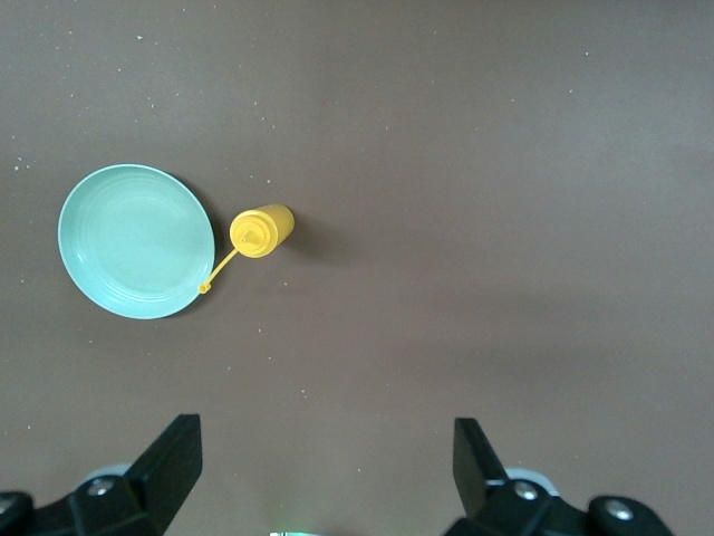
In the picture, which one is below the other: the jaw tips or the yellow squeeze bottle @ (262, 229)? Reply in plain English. The jaw tips appear below the yellow squeeze bottle @ (262, 229) in the picture.
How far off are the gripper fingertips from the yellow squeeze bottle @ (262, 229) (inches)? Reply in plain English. I estimate 11.2 inches.
